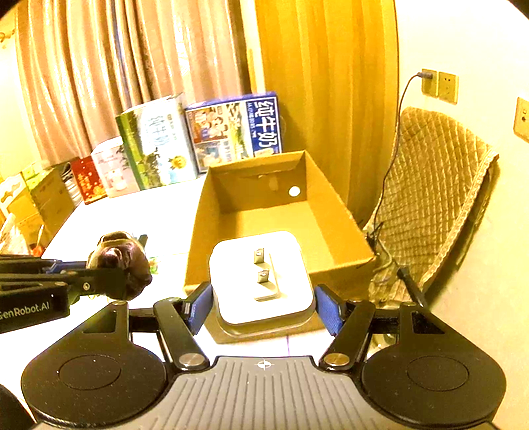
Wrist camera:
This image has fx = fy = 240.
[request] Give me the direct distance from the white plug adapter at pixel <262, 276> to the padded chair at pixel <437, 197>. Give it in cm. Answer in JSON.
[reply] {"estimate_cm": 67.9}
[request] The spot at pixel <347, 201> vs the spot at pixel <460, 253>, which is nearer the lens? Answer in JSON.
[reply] {"estimate": "spot at pixel <460, 253>"}
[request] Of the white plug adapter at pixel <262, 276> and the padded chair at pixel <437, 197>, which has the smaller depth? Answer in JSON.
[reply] {"estimate": "white plug adapter"}
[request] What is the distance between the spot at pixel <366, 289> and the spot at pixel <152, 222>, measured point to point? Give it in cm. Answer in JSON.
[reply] {"estimate_cm": 53.7}
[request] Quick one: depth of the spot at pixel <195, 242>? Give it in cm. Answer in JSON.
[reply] {"estimate_cm": 33.3}
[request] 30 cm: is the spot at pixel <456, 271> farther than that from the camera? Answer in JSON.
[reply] {"estimate": true}
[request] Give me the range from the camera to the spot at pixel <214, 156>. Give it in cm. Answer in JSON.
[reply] {"estimate_cm": 75.5}
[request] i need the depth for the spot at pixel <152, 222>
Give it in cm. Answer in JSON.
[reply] {"estimate_cm": 60.9}
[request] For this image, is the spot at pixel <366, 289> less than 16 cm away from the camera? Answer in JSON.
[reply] {"estimate": false}
